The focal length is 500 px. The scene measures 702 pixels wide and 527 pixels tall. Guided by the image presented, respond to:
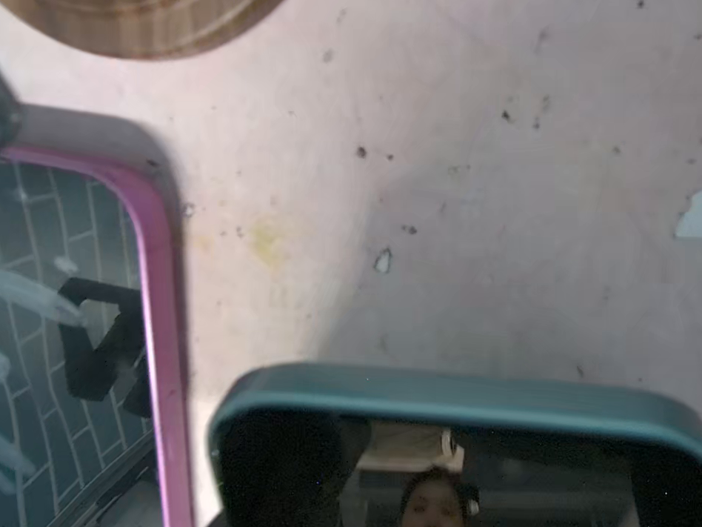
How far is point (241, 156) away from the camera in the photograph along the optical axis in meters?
0.105

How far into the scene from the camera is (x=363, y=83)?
0.090 meters

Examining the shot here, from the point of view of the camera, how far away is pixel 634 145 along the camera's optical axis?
7.6cm

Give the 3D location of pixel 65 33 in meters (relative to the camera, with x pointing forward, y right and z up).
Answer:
(0.105, -0.053, 0.041)

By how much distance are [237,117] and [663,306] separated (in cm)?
8.7

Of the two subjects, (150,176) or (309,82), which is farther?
(150,176)

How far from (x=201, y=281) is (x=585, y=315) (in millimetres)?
81

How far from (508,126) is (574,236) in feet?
0.072

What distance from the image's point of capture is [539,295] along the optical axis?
9.0 cm

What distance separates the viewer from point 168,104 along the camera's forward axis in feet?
0.353

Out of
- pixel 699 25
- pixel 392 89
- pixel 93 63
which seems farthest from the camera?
pixel 93 63

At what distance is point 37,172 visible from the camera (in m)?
0.121

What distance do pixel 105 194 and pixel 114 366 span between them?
38 millimetres

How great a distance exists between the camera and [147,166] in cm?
11.4

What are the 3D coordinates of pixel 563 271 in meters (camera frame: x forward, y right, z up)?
(0.087, 0.039, -0.002)

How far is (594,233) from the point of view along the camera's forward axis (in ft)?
0.271

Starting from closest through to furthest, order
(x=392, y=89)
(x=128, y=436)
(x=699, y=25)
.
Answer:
(x=699, y=25)
(x=392, y=89)
(x=128, y=436)

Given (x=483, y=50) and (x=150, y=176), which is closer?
(x=483, y=50)

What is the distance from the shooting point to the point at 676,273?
7.9 centimetres

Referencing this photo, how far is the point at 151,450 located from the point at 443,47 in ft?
0.358

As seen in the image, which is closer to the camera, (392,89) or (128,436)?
(392,89)

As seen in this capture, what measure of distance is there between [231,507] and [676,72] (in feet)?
0.296

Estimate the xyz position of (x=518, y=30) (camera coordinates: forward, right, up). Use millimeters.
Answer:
(77, 28, 36)
